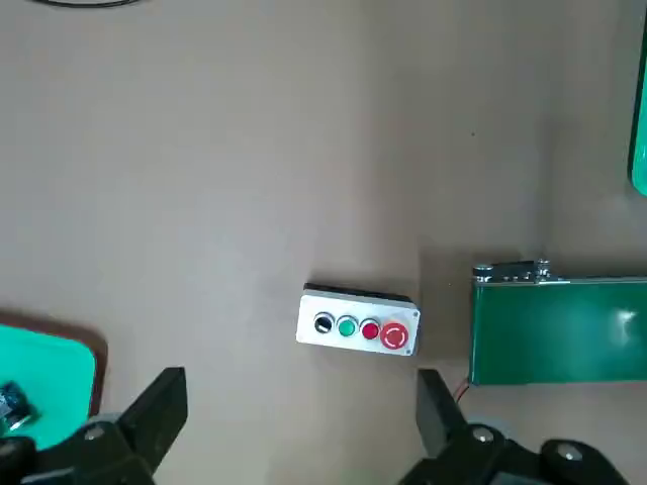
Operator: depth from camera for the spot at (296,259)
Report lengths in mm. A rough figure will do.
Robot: Approx. 610 mm.
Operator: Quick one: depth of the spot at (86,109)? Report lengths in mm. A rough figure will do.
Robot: Approx. 568 mm.
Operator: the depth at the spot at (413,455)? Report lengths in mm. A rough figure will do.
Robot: Approx. 669 mm.
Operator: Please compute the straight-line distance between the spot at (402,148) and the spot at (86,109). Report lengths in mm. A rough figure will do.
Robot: Approx. 468 mm.
